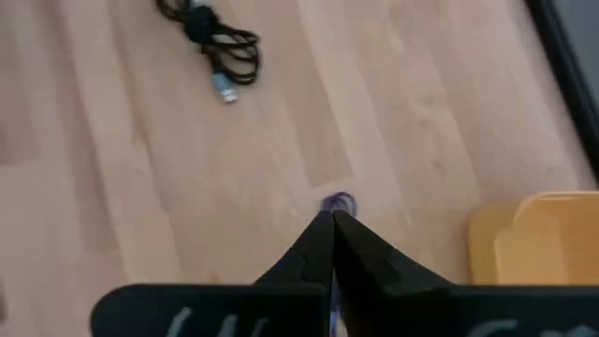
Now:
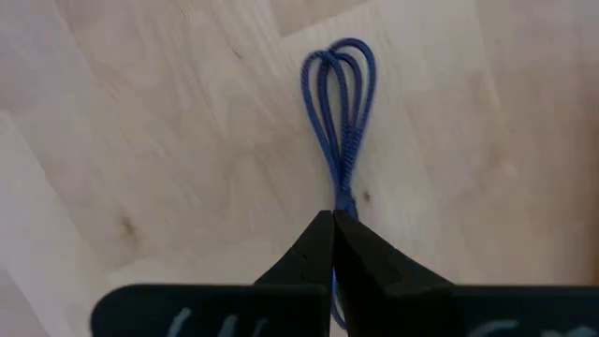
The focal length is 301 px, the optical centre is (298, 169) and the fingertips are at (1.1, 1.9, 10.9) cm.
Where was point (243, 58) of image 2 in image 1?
[291, 195]
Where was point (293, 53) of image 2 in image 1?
[316, 196]
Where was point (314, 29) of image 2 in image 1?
[326, 185]
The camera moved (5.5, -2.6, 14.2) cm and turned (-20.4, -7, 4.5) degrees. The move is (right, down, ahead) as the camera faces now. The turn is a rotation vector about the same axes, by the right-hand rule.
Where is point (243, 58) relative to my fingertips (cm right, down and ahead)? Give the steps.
Same point in image 1: (291, 195)
Lens distortion: small
Corrected for the turn = (291, 195) rotated by (20.4, 7, -4.5) degrees = (326, 85)
Disparity in x = 326 − 243 = 83 px
Pixels from centre = 326 − 298 = 28 px
Depth = (focal length × move right − pixels from centre × move ahead) / disparity = (301 × 5.5 − 28 × 14.2) / 83 = (1655.5 − 397.6) / 83 = 1257.9 / 83 = 15.2 cm
Right of the camera = (x − centre x) × depth / focal length = (243 − 298) × 15.2 / 301 = -2.8 cm
Down from the camera = (y − centre y) × depth / focal length = (58 − 169) × 15.2 / 301 = -5.6 cm
From the fingertips = (right, down, depth) − fingertips = (-2.8, -5.6, 15.2) − (1.1, 1.9, 10.9) = (-3.9, -7.5, 4.3) cm
Between the fingers? no
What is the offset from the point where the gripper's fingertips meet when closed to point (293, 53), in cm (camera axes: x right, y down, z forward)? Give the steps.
Same point in image 1: (316, 196)
Lens distortion: small
Corrected for the turn = (316, 196) rotated by (20.4, 7, -4.5) degrees = (353, 83)
Disparity in x = 353 − 293 = 60 px
Pixels from centre = 353 − 298 = 55 px
Depth = (focal length × move right − pixels from centre × move ahead) / disparity = (301 × 5.5 − 55 × 14.2) / 60 = (1655.5 − 781) / 60 = 874.5 / 60 = 14.6 cm
Right of the camera = (x − centre x) × depth / focal length = (293 − 298) × 14.6 / 301 = -0.2 cm
Down from the camera = (y − centre y) × depth / focal length = (53 − 169) × 14.6 / 301 = -5.6 cm
From the fingertips = (right, down, depth) − fingertips = (-0.2, -5.6, 14.6) − (1.1, 1.9, 10.9) = (-1.3, -7.5, 3.7) cm
Between the fingers? no
